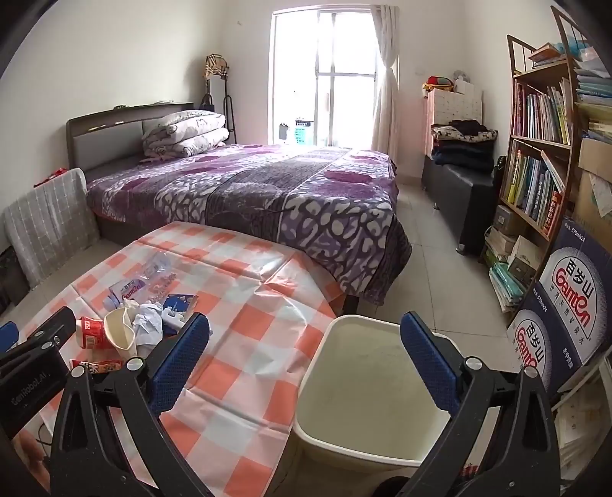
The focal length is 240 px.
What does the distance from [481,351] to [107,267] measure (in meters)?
1.133

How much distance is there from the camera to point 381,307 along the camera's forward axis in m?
0.769

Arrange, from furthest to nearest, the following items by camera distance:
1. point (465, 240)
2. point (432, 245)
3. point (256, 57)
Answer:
point (256, 57) → point (432, 245) → point (465, 240)

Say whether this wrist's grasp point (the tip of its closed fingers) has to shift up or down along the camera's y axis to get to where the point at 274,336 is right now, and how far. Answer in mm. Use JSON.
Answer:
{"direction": "down", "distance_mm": 94}

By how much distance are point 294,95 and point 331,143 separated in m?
0.804

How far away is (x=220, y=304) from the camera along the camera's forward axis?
1.289 feet

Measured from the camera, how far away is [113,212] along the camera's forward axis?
907mm

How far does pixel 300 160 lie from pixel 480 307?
109.1cm

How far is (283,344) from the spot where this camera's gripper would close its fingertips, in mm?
218

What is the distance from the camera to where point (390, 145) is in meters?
2.137

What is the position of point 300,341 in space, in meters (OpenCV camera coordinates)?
(-0.009, 0.132, 0.323)

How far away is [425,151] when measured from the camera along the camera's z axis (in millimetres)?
2106

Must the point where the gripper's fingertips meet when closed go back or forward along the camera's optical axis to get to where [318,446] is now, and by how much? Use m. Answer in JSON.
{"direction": "forward", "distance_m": 0.063}

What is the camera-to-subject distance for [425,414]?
1.002 feet

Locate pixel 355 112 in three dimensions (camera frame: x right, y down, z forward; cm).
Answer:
(54.8, -152.0, 226.7)

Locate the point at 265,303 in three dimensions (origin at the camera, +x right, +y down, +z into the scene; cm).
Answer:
(-7.0, 9.2, 39.4)

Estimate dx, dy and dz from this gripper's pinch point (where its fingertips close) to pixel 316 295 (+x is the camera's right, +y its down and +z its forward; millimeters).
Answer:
(20, 53, 328)

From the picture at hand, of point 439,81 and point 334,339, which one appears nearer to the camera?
point 334,339

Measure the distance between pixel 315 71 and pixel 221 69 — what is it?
3.777ft

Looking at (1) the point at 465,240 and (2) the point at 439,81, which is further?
(2) the point at 439,81

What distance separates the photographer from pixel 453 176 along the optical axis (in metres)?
1.172

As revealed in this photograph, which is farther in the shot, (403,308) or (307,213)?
(403,308)

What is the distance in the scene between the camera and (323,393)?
43.9 centimetres

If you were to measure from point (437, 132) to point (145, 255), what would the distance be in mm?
1835

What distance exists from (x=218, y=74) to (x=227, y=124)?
69.4cm

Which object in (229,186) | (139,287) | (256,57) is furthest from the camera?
(256,57)

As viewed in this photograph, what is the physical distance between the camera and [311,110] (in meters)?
2.413
